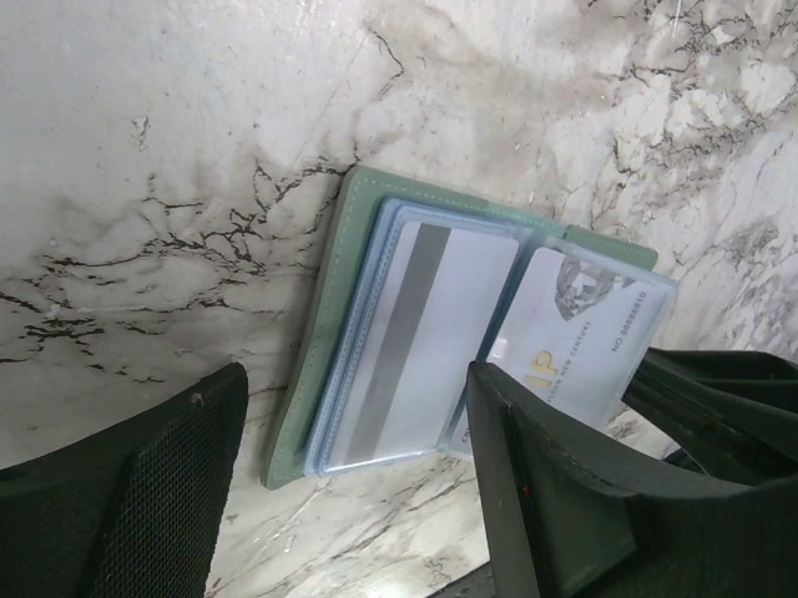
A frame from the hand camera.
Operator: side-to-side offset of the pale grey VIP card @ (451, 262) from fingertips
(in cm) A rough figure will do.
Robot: 3 right
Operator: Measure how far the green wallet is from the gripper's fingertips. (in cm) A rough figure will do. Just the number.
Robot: 5
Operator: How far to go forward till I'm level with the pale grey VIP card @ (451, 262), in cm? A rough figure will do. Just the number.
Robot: 4
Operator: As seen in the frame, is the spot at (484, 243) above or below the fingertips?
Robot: above
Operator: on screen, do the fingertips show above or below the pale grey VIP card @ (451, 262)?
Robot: below
